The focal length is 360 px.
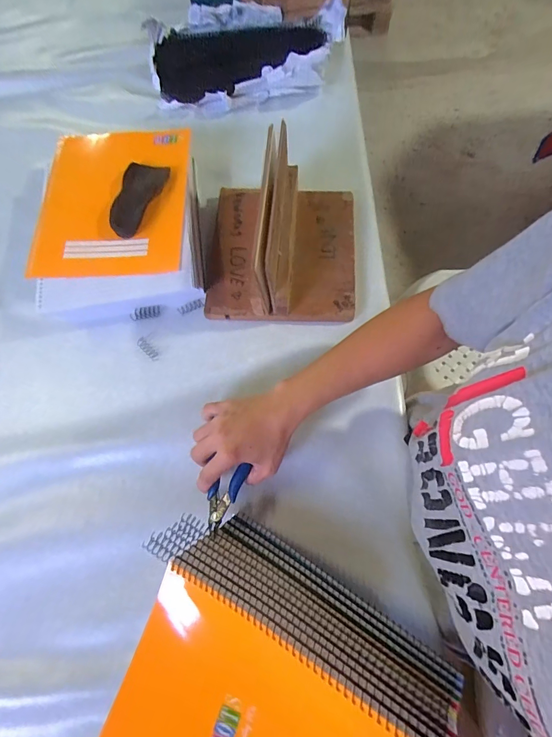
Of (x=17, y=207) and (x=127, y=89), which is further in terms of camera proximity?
(x=127, y=89)

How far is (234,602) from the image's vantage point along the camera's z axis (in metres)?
0.316

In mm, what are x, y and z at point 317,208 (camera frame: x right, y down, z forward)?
(60, -231, 523)

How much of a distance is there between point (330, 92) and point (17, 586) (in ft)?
2.697

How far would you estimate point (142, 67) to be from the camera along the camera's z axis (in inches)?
25.18

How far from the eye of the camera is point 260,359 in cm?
48.0

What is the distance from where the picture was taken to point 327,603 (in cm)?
33.9

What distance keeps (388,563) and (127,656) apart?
28.9 centimetres

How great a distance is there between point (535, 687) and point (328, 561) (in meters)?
0.228

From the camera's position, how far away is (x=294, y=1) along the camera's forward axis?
22.81 inches

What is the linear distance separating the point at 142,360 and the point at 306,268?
0.251m

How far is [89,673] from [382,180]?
66.35 inches

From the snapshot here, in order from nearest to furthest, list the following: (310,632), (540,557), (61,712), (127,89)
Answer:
(540,557), (310,632), (61,712), (127,89)

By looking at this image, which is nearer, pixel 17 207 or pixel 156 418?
pixel 156 418

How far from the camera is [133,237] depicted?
47.5cm

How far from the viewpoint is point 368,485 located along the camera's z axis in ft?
1.395

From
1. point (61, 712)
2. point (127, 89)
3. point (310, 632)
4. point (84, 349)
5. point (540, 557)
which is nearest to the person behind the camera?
point (540, 557)

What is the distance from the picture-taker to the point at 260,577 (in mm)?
347

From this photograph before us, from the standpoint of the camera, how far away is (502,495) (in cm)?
20.5

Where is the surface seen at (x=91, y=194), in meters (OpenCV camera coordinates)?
(-0.244, -0.230, 0.481)

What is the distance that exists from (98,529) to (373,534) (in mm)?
313

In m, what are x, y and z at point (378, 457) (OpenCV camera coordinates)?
(0.123, 0.106, 0.434)

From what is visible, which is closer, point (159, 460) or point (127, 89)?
point (159, 460)
